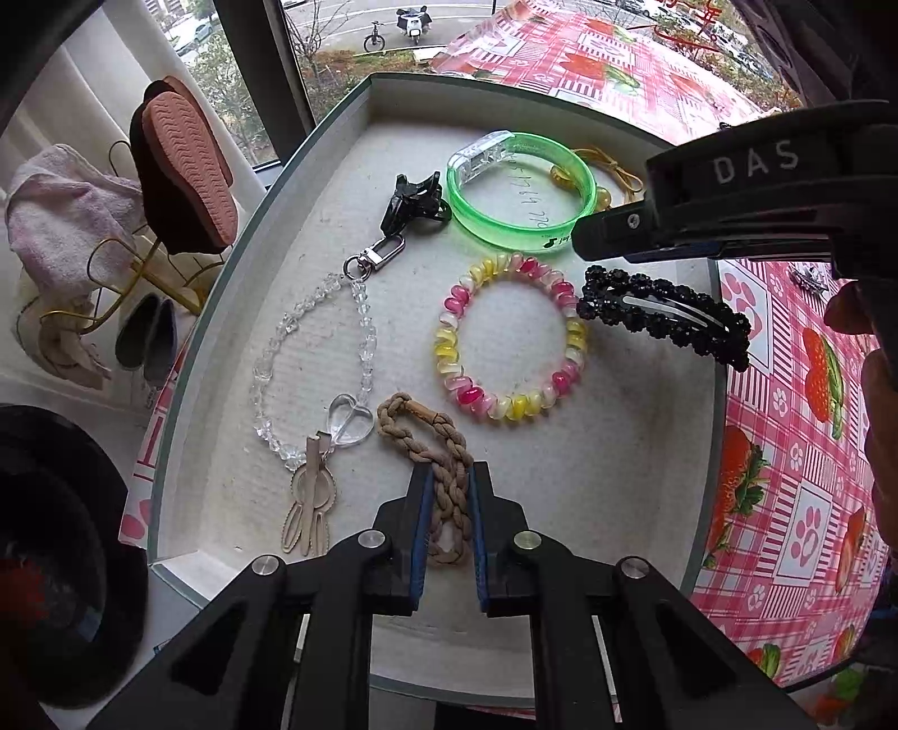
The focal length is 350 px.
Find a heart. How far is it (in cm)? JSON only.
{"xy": [351, 421], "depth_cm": 13.2}
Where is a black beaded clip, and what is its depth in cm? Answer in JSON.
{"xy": [702, 323], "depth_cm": 11.2}
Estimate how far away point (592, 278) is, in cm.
13.5
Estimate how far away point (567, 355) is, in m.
0.14
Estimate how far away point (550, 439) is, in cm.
13.4
